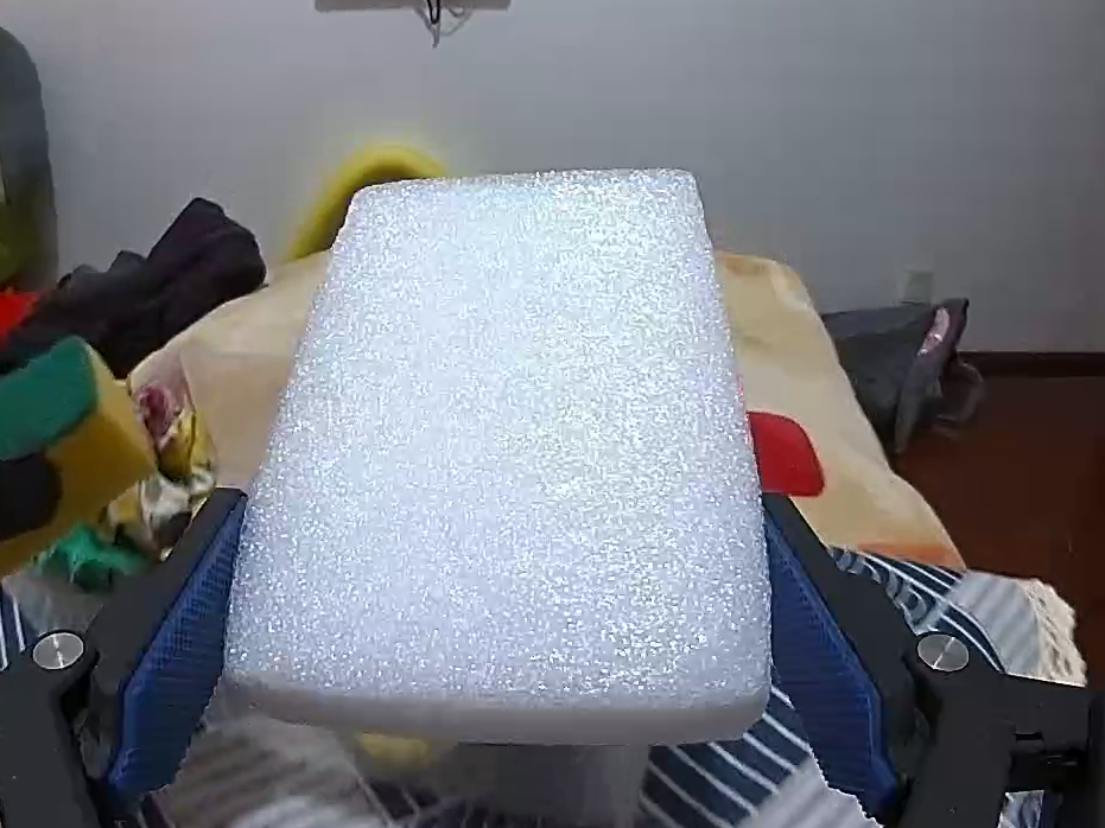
To centre the sponge in a zoomed-in view, which direction should the view window pan, right or left?
left
Which way should the camera pan to push the sponge further from the centre of the view, right or left?
right
